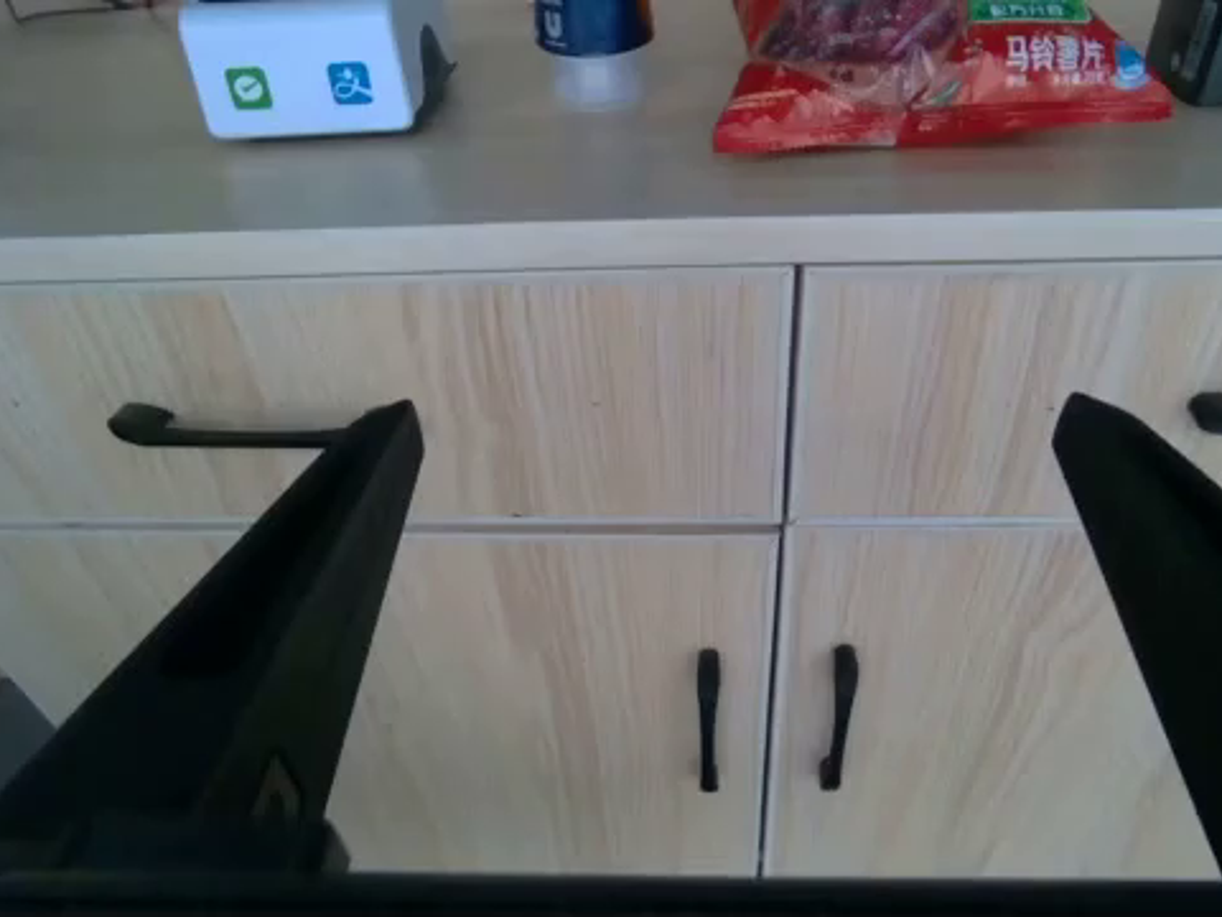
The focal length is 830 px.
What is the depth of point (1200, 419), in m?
0.337
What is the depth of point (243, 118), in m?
0.356
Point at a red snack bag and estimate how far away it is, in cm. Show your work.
Position in the image: (871, 72)
Endpoints: (742, 76), (1151, 76)
Size in pixels = 1151 - 742 = 409 px
True size ≈ 14.8 cm
Distance from the camera = focal length * true size / size in pixels = 830 * 14.8 / 409 = 30.0 cm
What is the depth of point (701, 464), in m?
0.367
